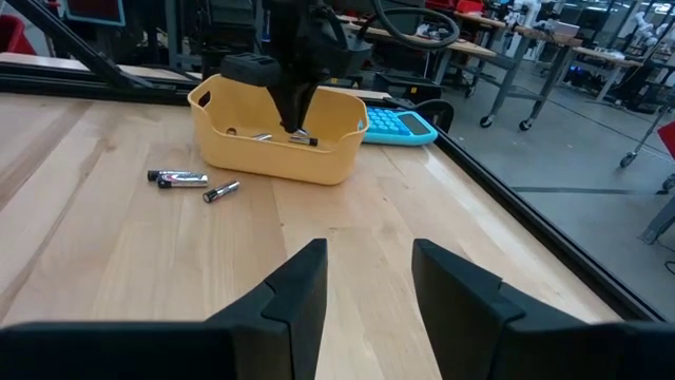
Of the surface at (113, 272) and the surface at (29, 307), nearest the camera position is the surface at (29, 307).
The camera's distance to the surface at (3, 59) comes out to 541 mm.
The distance between the lens and the surface at (308, 53) is 358 mm.
Measured from the camera, the surface at (165, 338) is 34 mm away.
Between the surface at (413, 183) and the surface at (29, 307), the distance is 405 mm.
